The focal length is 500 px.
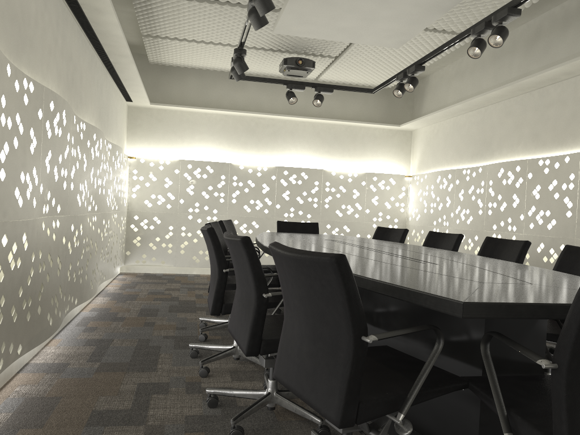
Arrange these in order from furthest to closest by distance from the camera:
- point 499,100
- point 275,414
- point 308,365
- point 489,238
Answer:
point 499,100 > point 489,238 > point 275,414 > point 308,365

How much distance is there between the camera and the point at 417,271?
1883mm

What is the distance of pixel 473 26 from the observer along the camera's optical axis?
3.20 meters

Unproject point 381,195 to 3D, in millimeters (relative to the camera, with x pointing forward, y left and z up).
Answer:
(6604, -1203, 287)

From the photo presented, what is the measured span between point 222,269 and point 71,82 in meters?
1.73

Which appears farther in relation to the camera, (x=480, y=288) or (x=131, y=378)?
(x=131, y=378)

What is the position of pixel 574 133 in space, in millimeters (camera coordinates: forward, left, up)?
(3919, -2220, 652)

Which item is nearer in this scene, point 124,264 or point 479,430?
point 479,430

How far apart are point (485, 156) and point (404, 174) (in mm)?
1767

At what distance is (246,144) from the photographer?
20.9ft

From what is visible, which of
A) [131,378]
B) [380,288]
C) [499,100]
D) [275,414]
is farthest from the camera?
[499,100]

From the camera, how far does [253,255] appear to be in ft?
6.07

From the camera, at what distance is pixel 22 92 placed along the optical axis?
221 centimetres

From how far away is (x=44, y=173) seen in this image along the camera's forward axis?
8.37 ft

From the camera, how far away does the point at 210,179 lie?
20.2ft

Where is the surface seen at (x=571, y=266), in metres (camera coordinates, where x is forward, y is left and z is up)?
(2.49, -1.40, -0.24)

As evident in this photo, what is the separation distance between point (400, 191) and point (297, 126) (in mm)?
1616

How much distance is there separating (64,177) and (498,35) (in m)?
2.66

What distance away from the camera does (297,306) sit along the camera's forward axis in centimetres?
149

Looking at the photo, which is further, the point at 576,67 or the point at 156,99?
the point at 156,99

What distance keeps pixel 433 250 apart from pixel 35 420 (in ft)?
7.48

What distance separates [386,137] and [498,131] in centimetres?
200

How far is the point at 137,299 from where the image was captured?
14.7 ft
